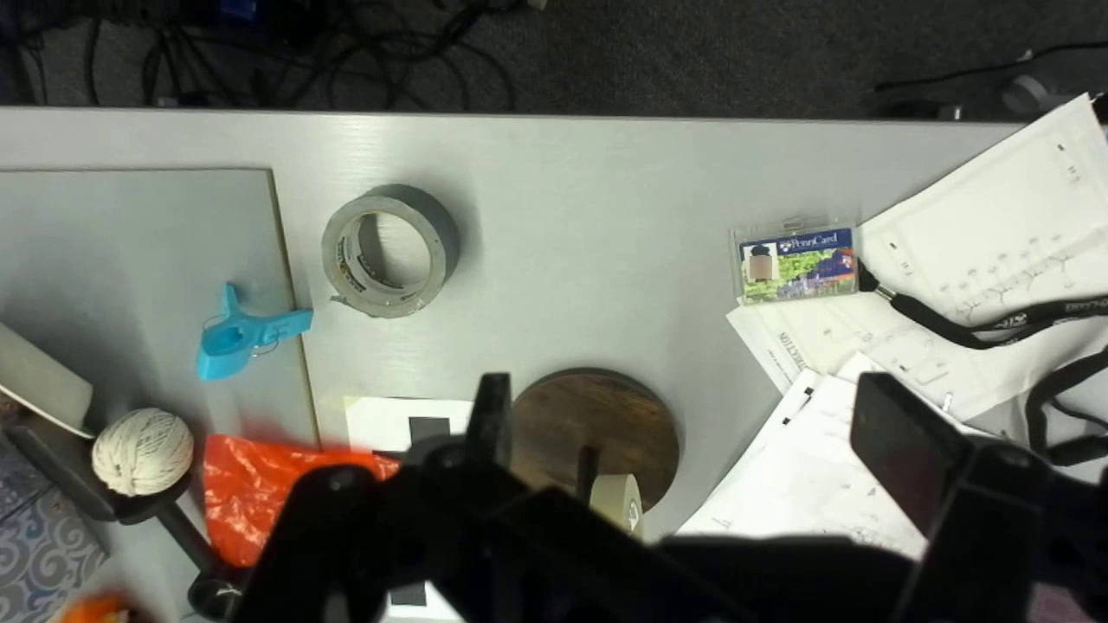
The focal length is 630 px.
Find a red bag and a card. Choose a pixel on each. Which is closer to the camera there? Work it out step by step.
Red bag: pixel (251, 493), depth ~ 63.6 cm
Card: pixel (797, 266), depth ~ 51.9 cm
Compare the depths: 51.9 < 63.6
Closer to the camera: card
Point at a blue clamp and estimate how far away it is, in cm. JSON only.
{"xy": [234, 341], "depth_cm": 52.9}
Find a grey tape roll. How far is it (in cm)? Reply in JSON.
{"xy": [441, 234], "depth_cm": 51.3}
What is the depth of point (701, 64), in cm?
123.5
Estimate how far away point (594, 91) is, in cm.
126.4
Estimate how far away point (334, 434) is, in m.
0.637
